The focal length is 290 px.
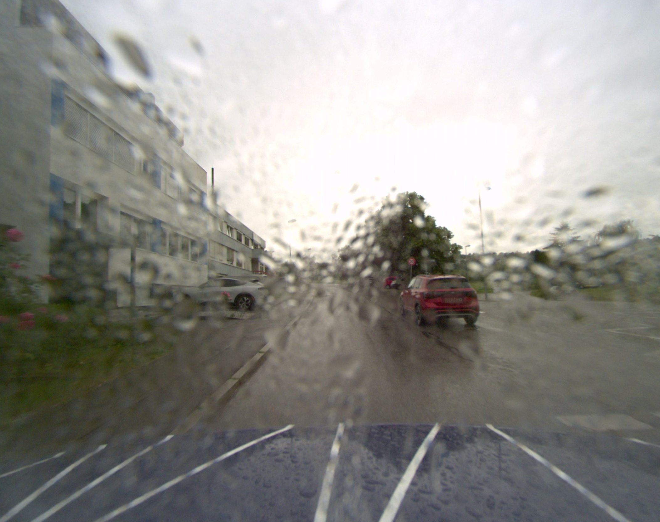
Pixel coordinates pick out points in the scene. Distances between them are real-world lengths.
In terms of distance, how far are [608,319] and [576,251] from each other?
63.7 metres

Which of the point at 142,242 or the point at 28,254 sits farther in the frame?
the point at 142,242

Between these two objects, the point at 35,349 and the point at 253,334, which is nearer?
the point at 35,349

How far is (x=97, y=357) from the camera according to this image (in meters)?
5.74

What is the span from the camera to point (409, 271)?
25.4 m

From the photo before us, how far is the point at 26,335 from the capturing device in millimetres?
3982

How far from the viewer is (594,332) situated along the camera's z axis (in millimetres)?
7027

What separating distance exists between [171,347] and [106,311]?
683 centimetres

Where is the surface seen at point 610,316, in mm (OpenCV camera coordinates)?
(9825, 1931, 9439)

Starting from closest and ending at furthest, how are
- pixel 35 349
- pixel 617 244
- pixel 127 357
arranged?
pixel 35 349
pixel 127 357
pixel 617 244

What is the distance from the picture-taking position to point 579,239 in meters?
57.5

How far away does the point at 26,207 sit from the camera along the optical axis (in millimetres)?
9182

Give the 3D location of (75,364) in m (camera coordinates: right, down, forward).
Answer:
(-4.54, 1.86, 5.24)

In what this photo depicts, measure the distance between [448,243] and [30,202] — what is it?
24.9 meters

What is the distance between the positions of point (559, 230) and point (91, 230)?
75.7 meters

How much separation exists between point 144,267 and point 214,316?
4260mm

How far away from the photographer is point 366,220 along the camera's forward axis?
136 ft

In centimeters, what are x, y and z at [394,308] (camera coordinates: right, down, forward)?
(346, 252, 1490)

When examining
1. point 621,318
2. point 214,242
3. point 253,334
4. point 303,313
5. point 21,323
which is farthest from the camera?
point 214,242

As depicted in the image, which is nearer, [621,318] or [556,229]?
[621,318]

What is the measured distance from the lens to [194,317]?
11.9 metres

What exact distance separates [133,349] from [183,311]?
8.24m

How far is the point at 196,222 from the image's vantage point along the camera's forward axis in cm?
1859
